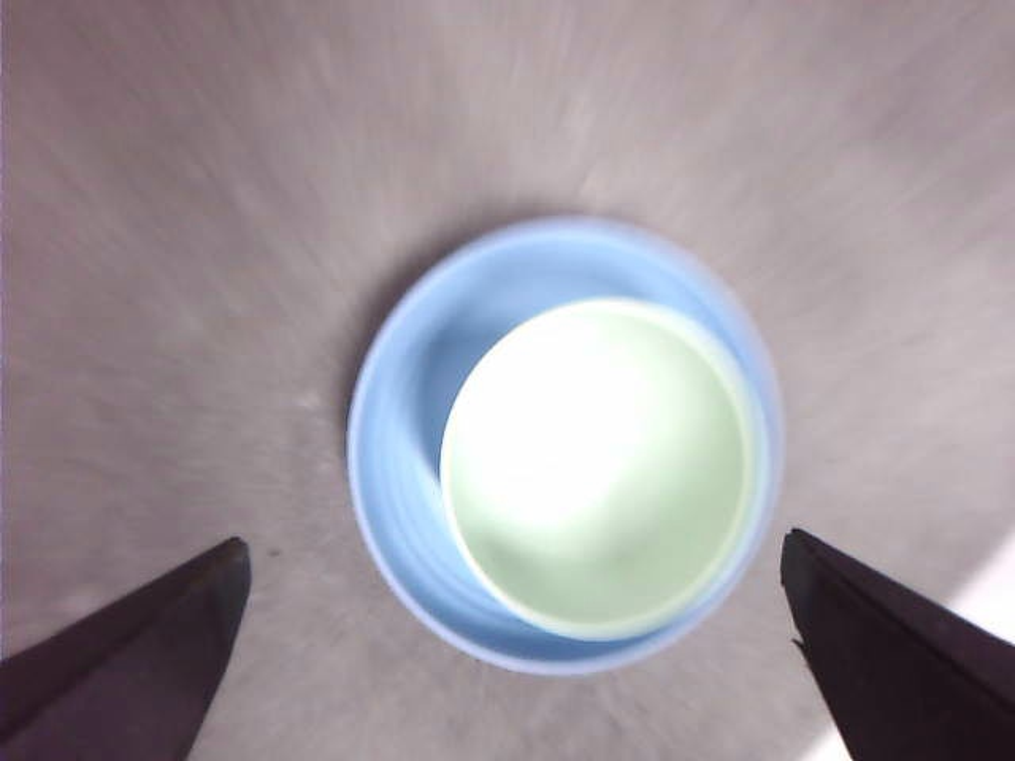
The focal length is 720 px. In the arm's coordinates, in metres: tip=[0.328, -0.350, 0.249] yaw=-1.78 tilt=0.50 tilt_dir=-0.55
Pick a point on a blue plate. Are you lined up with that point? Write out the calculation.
Blue plate: pixel (530, 268)
Where the gripper would land: (449, 502)
Error right in the picture ≈ 0.038 m
Error up in the picture ≈ 0.103 m
Picture right, in the arm's axes = (cos(yaw), sin(yaw)) = (cos(-1.78), sin(-1.78)) = (-0.208, -0.978)
Picture up, in the arm's axes = (-sin(yaw), cos(yaw)) = (0.978, -0.208)
Move = error right × picture right + error up × picture up = 0.038 × (-0.208, -0.978) + 0.103 × (0.978, -0.208) = (0.093, -0.059) m
Target = tip + move = (0.328, -0.350) + (0.093, -0.059) = (0.421, -0.409) m
Length of the move = √(0.093² + (-0.059)²) = 0.110 m
Lined up (within 0.02 m)? 0.110 ≥ 0.02, so no
